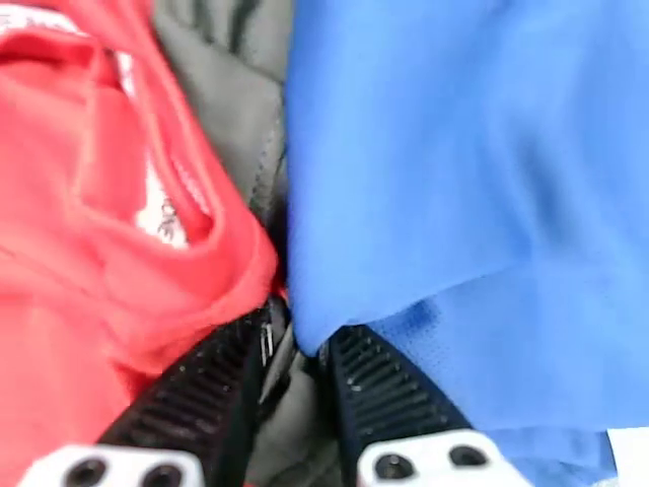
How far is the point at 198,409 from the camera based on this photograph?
0.085 meters

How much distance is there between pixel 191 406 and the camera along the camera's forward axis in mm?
86

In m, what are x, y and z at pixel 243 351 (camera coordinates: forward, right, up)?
(0.104, -0.015, -0.026)

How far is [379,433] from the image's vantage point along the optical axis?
0.081 metres

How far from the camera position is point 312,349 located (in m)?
0.117

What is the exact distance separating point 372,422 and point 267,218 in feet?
0.201

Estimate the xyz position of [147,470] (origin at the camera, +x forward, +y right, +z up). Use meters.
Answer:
(0.070, -0.025, -0.035)

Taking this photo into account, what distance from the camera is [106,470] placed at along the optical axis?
0.231 ft

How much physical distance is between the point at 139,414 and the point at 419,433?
0.050m

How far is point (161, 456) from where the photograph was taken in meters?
0.072

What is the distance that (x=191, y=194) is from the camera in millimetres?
120

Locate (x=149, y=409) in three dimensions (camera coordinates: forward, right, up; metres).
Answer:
(0.085, -0.030, -0.032)

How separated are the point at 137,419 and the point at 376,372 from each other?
0.154ft

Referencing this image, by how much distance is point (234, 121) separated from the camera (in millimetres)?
124

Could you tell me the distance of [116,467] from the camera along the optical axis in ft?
0.230
